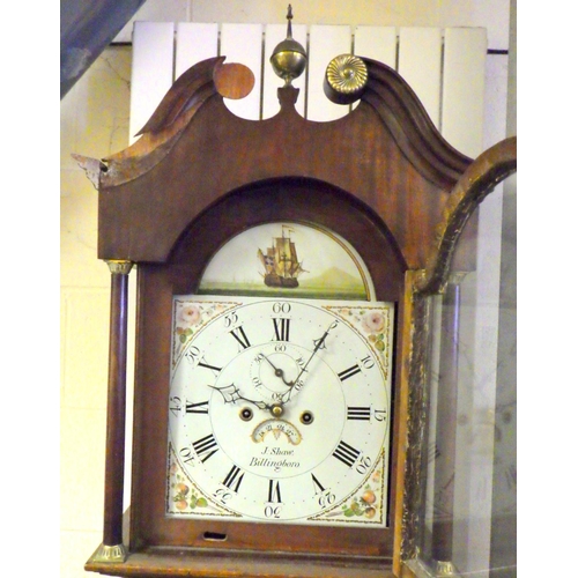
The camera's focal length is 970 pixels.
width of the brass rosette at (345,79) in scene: 0.06 m
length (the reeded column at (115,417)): 0.42 m
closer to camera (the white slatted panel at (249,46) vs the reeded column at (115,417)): the reeded column
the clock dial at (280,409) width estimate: 0.32 m
